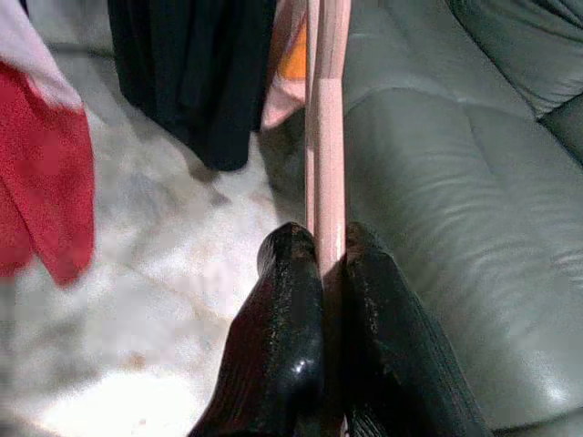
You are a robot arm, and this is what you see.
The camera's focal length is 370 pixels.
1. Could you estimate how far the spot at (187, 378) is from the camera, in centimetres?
69.1 centimetres.
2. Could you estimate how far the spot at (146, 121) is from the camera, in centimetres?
98.6 centimetres.
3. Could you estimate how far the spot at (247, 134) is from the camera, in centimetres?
74.4 centimetres.
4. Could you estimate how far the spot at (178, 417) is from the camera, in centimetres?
65.1 centimetres.
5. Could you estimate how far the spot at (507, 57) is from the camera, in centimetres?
89.4 centimetres.
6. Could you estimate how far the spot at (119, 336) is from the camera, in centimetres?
69.2 centimetres.
